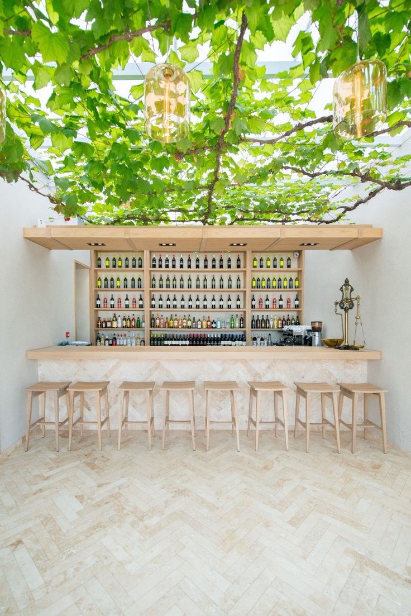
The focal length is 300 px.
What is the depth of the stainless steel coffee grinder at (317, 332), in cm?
376.2
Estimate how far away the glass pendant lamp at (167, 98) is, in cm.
97.0
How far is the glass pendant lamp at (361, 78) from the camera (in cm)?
93.9
